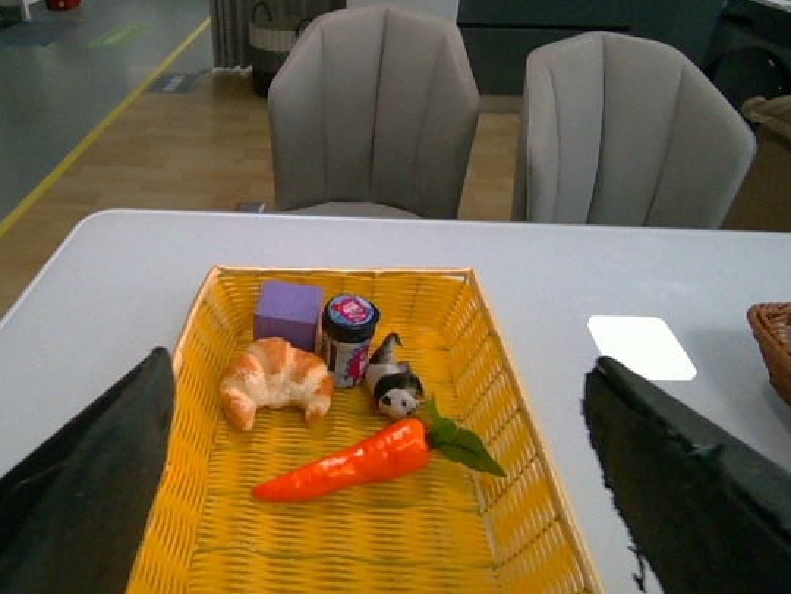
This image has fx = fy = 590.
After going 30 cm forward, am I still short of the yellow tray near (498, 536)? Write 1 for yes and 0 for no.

0

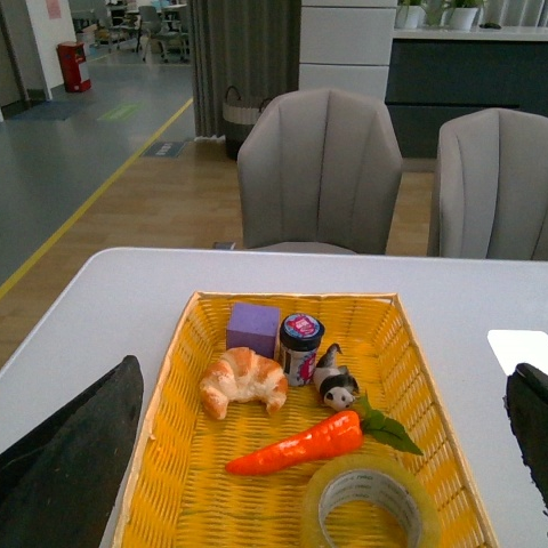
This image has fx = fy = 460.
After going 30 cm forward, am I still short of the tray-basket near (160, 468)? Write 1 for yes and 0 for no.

0

